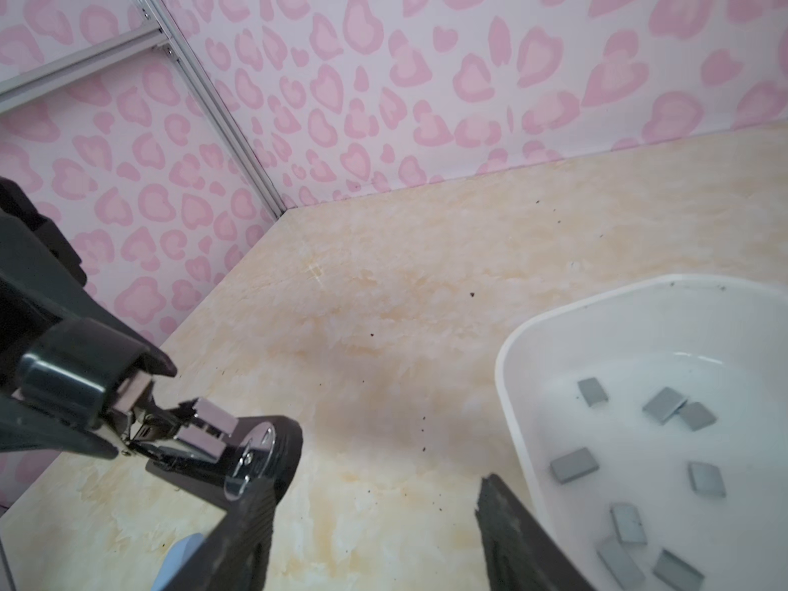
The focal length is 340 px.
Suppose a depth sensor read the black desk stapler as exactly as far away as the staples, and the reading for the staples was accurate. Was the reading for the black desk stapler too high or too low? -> too high
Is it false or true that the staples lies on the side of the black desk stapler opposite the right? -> false
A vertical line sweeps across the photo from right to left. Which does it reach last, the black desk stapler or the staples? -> the black desk stapler
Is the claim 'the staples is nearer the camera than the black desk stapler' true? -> no
